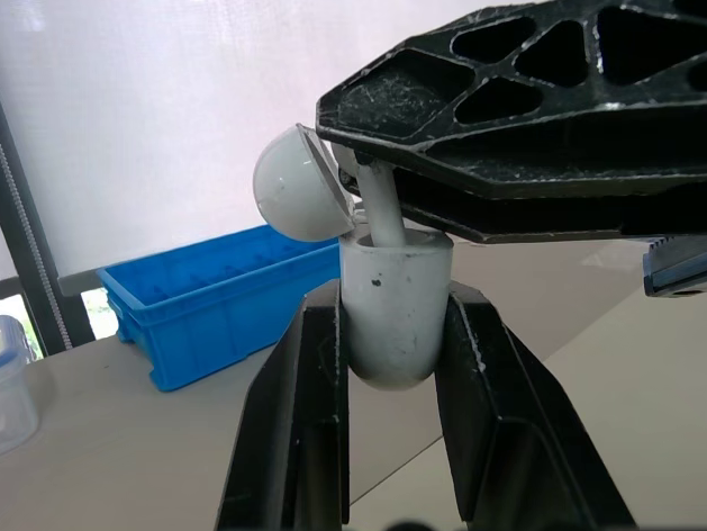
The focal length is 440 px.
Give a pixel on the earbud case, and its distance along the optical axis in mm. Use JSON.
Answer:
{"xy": [393, 317], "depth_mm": 73}

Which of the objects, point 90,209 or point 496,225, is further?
point 90,209

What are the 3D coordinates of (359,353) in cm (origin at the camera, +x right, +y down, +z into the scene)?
(0.1, 1.6, 7.8)

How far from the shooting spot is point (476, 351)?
2.61 inches

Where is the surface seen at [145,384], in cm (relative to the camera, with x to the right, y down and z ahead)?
(-20.5, 11.6, 43.1)

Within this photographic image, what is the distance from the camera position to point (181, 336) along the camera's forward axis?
0.41 meters

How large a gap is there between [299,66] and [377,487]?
756mm

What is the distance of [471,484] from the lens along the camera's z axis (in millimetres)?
65

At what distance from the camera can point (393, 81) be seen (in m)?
0.07

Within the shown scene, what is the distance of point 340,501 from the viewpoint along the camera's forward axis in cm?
6.3

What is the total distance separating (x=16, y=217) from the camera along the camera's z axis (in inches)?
23.04

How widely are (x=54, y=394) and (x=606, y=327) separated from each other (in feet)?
1.71

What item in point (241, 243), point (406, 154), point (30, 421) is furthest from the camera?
point (241, 243)

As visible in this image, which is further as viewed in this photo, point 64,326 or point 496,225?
point 64,326

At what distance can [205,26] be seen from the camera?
709mm

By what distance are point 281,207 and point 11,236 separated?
69.4cm

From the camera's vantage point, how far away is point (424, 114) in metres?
0.06

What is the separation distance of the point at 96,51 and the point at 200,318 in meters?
0.48
